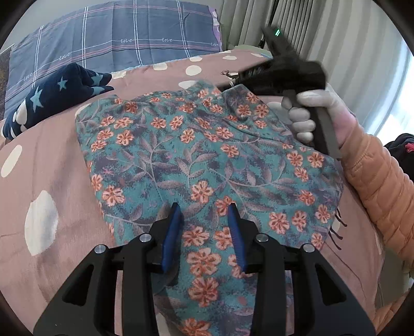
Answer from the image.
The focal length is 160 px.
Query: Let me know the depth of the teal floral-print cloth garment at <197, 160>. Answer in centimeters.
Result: 14.3 centimeters
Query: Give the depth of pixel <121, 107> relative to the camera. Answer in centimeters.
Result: 16.4 centimeters
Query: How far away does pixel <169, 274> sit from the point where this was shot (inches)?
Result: 3.3 inches
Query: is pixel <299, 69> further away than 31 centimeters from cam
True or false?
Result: False
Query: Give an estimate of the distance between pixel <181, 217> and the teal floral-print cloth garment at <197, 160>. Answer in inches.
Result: 2.2 inches
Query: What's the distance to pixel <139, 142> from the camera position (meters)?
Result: 0.146 meters
